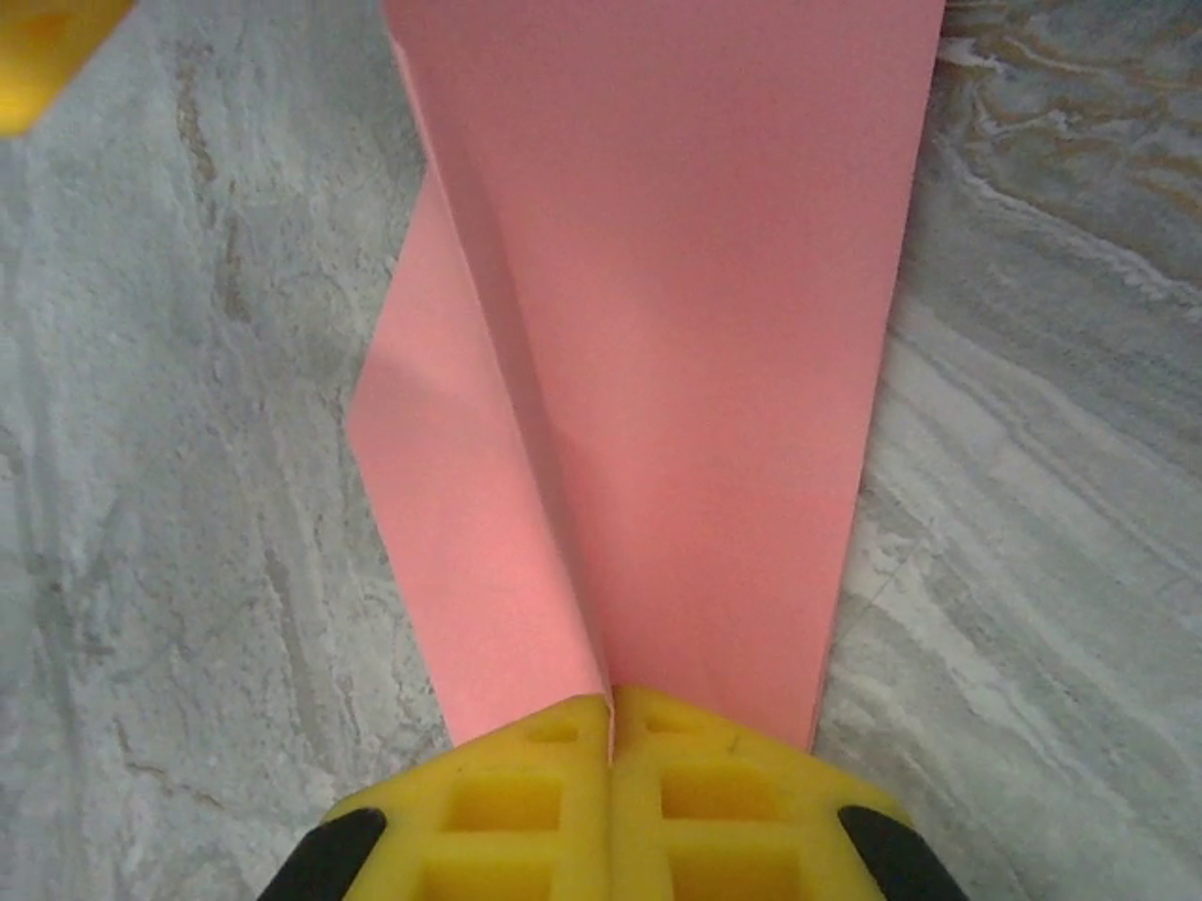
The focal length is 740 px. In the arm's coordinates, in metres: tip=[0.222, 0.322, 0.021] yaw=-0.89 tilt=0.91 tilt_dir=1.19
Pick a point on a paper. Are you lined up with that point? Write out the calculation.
Paper: pixel (611, 412)
Spot straight below the gripper: (634, 726)
Error right in the image ≈ 0.000 m
Error up in the image ≈ 0.045 m
Image right, in the arm's axes = (cos(yaw), sin(yaw)) = (cos(-0.89), sin(-0.89)) = (0.629, -0.777)
Image up, in the arm's axes = (-sin(yaw), cos(yaw)) = (0.777, 0.629)
Move = error right * image right + error up * image up = 0.000 * (0.629, -0.777) + 0.045 * (0.777, 0.629) = (0.035, 0.028) m
Target = tip + move = (0.222, 0.322) + (0.035, 0.028) = (0.257, 0.350) m
Length of the move = sqrt(0.035^2 + 0.028^2) = 0.045 m
Lined up (within 0.02 m)? 0.045 >= 0.02, so no
